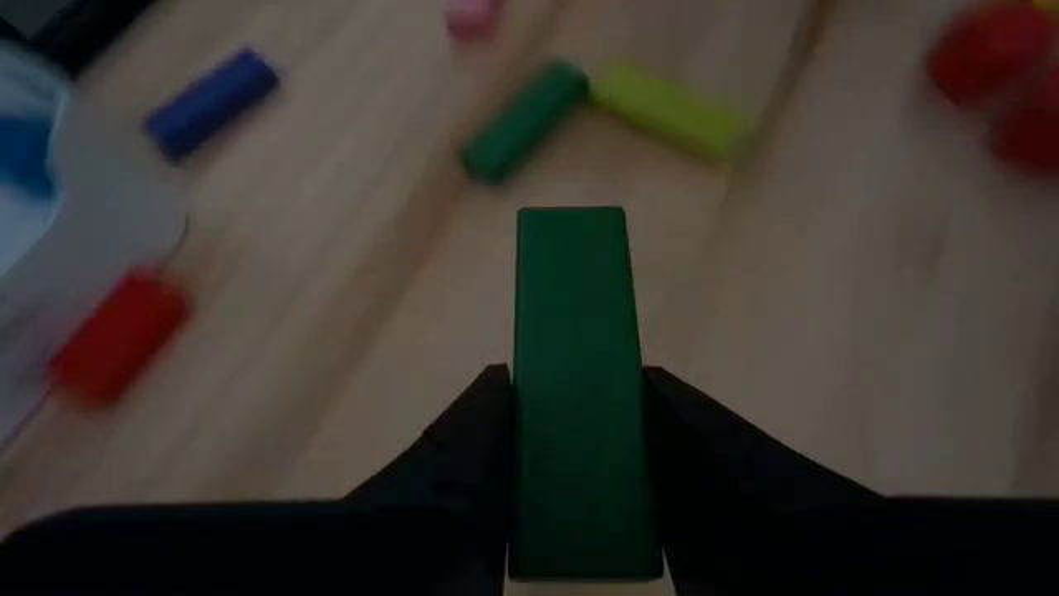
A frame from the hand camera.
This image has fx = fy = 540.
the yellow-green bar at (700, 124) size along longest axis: 8.0 centimetres
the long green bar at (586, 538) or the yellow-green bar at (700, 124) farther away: the yellow-green bar
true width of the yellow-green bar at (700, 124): 2.5 centimetres
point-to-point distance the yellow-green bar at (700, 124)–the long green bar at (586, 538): 22.2 centimetres
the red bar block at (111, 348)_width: 3.4 centimetres
